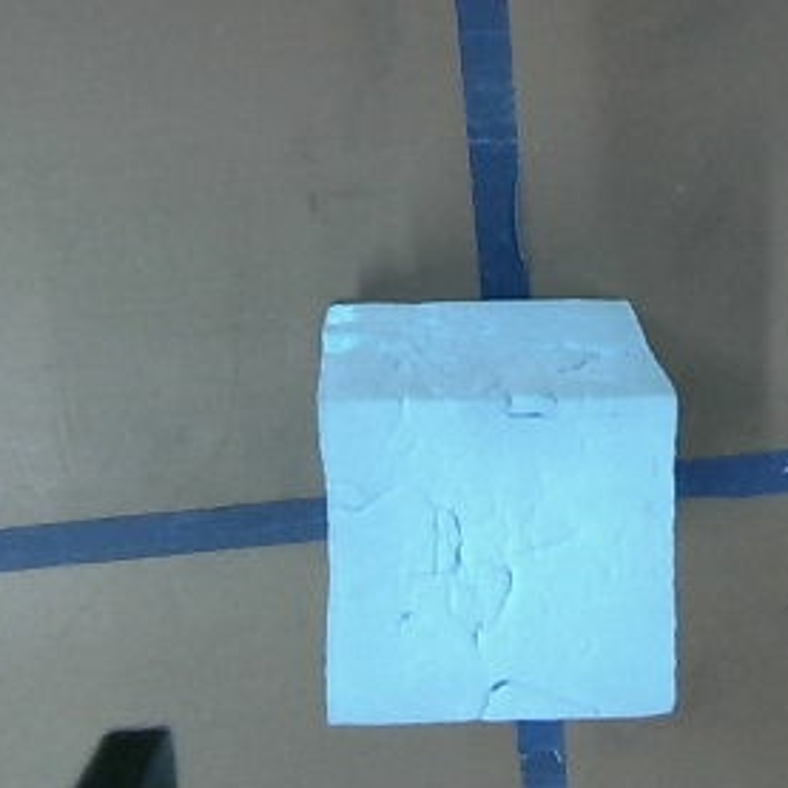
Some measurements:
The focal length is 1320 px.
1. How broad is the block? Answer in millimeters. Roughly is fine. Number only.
57
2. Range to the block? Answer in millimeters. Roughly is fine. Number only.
216
